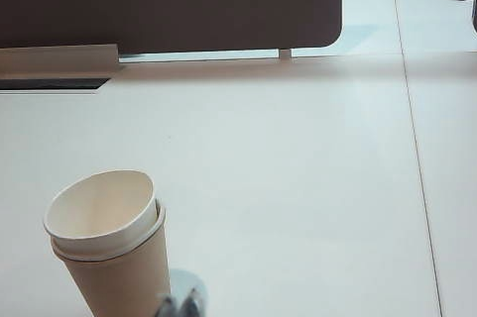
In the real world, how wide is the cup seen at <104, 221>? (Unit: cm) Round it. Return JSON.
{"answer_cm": 7}

